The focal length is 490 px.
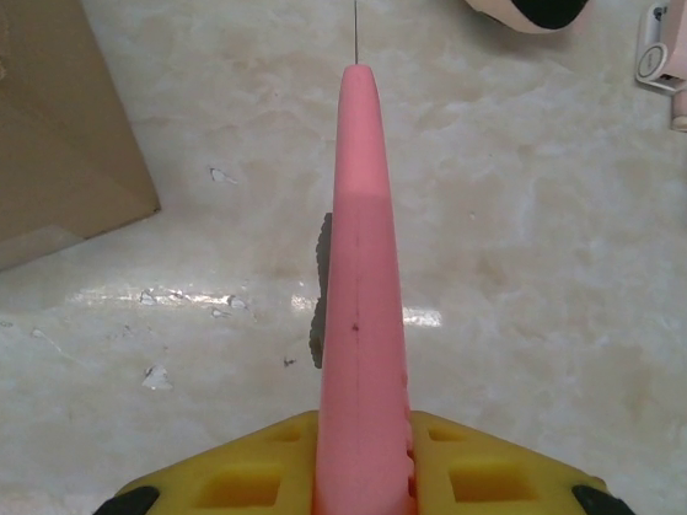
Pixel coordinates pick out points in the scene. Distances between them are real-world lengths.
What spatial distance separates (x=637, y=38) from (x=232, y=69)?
0.28 m

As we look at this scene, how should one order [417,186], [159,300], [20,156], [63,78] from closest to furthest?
[20,156] → [63,78] → [159,300] → [417,186]

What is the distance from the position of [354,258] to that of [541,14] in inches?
9.63

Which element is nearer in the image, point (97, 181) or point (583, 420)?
point (97, 181)

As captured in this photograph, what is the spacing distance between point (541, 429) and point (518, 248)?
0.11 meters

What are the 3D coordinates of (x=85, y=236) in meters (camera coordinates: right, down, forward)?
(-0.133, -0.011, 0.252)

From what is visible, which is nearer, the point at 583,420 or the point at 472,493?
the point at 472,493

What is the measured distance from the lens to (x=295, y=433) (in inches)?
3.27

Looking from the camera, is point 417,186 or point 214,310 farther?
point 417,186

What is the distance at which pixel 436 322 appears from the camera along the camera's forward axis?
290mm

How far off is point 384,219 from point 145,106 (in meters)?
0.23

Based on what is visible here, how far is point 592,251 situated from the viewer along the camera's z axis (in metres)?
0.31

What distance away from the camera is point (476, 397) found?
0.29 metres

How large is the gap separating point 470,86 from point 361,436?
0.28 meters

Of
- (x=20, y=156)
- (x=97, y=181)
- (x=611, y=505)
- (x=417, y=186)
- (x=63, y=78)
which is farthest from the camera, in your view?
(x=417, y=186)

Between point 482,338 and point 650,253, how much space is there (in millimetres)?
137

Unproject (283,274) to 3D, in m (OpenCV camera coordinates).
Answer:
(-0.034, 0.010, 0.278)

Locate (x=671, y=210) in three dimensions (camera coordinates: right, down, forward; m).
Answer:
(0.228, -0.032, 0.325)

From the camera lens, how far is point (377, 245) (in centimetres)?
9.4

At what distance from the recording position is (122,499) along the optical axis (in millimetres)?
64

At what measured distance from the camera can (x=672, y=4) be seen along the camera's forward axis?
31.2 centimetres

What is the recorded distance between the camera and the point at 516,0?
0.845 ft

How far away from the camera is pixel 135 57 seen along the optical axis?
275 mm
